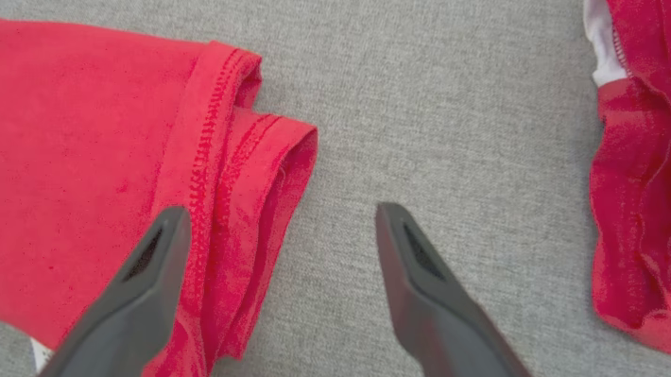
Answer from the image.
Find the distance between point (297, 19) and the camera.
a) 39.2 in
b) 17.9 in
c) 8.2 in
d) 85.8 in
c)
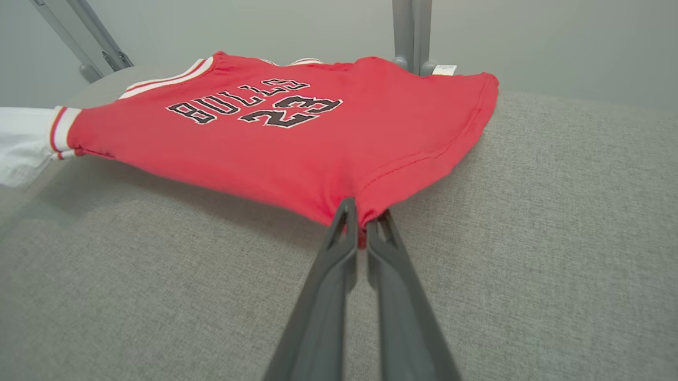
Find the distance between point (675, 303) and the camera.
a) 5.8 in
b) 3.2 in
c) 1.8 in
a)
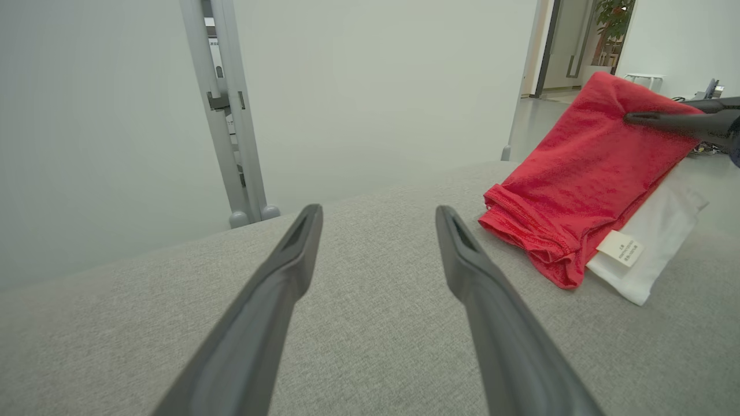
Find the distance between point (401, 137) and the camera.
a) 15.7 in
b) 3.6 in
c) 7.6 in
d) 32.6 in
d)
